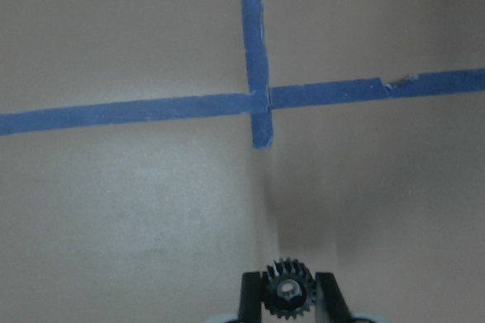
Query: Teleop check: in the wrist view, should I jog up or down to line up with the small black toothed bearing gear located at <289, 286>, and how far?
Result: 9 mm up
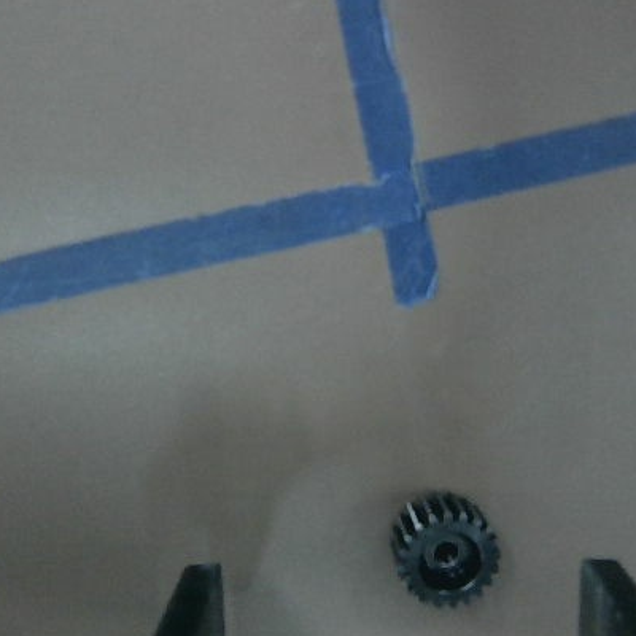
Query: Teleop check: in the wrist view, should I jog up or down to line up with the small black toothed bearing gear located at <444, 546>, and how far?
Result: 11 mm up
